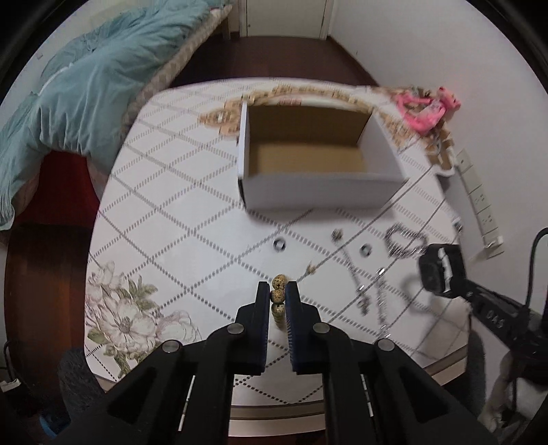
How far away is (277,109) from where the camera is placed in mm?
237

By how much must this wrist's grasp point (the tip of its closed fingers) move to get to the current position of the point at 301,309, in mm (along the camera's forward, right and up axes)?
(-40, 12, 0)

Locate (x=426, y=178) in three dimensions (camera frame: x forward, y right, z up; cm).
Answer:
(29.0, 26.6, 9.4)

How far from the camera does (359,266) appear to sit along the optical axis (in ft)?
0.760

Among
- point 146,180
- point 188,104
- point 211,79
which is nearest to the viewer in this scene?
point 146,180

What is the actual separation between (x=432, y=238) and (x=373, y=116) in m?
0.196

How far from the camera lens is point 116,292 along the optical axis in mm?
202

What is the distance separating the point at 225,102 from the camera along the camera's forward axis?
1.073 ft

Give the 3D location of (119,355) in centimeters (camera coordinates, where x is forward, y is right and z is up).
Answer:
(17.2, -19.4, -15.3)

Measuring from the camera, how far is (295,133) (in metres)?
0.276

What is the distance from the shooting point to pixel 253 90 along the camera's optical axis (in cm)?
34.4

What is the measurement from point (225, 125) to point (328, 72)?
4.666 ft

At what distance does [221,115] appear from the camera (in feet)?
1.026

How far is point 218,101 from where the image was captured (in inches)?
12.95

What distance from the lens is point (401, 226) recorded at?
25.4 cm

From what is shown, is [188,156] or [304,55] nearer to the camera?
[188,156]

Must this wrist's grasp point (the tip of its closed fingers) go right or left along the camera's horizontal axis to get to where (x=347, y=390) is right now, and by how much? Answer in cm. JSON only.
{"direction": "right", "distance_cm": 2.1}

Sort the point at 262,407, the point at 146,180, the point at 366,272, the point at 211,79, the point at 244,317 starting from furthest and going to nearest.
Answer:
the point at 211,79
the point at 146,180
the point at 366,272
the point at 262,407
the point at 244,317

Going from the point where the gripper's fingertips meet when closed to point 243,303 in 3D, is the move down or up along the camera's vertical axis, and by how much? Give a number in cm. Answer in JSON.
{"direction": "down", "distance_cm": 4.0}

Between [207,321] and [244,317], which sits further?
[207,321]

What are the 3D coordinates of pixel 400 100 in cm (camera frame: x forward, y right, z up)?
(70.6, 58.3, 61.7)

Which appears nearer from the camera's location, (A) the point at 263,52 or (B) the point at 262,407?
(B) the point at 262,407

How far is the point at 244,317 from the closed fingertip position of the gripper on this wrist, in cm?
4.5

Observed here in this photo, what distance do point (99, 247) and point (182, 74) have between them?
1573mm

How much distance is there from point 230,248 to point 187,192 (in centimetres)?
9.9

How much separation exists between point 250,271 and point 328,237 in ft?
0.322

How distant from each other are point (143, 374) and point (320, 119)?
0.306 meters
